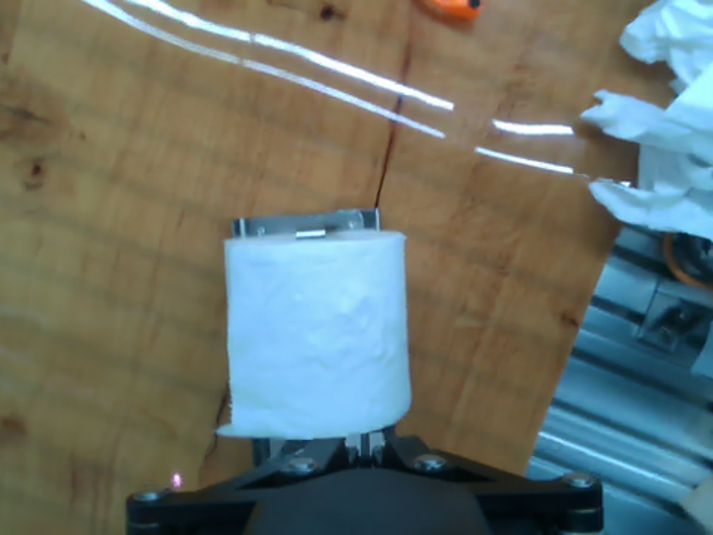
I need to know which is nearer the camera, the roll or the point at <288, 94>.
Answer: The roll
Is the point at <627, 207> in excess of 20 cm from the lens?
Answer: Yes
